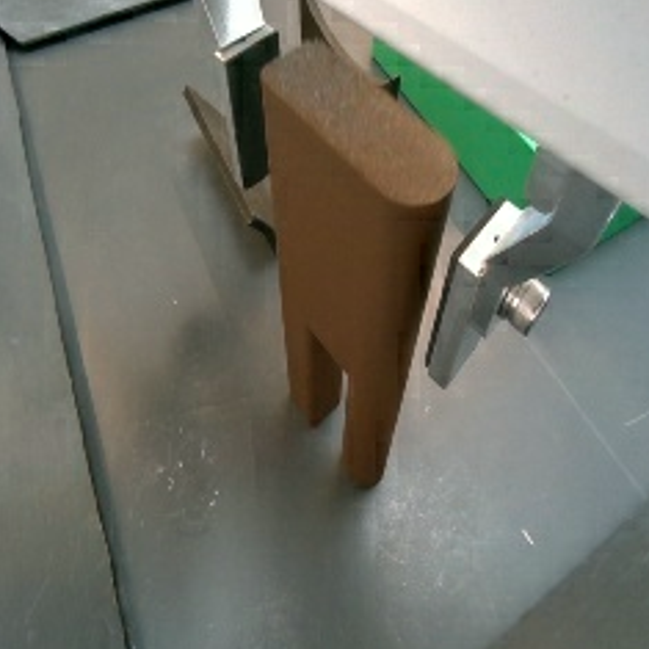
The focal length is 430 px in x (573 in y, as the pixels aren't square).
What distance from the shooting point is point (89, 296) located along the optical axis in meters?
0.282

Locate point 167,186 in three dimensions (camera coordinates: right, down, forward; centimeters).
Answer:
(-12.0, -7.9, 32.8)

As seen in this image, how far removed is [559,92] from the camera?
0.069 m

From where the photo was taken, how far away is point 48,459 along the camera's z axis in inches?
8.16

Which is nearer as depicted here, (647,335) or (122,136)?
(647,335)

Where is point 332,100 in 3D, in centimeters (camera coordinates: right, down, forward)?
(0.2, -4.7, 12.0)

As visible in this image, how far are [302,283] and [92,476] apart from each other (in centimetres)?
15.1

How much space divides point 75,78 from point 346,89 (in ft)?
1.222

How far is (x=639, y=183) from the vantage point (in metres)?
0.065

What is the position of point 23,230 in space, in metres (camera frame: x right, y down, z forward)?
(-0.198, -0.046, 0.281)

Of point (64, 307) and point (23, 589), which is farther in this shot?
point (64, 307)

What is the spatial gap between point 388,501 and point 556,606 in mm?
83

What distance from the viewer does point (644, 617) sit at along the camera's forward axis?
6.74 inches

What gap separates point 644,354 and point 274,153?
0.254 meters

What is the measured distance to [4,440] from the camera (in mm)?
199

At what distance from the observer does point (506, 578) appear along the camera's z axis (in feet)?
0.682

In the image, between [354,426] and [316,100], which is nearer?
[316,100]

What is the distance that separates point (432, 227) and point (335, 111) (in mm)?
36

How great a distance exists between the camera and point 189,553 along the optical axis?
0.212 m

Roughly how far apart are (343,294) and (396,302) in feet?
0.075

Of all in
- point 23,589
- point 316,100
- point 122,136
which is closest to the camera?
point 316,100

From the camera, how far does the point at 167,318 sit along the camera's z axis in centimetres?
27.4

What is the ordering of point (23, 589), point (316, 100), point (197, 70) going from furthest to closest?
point (197, 70), point (23, 589), point (316, 100)
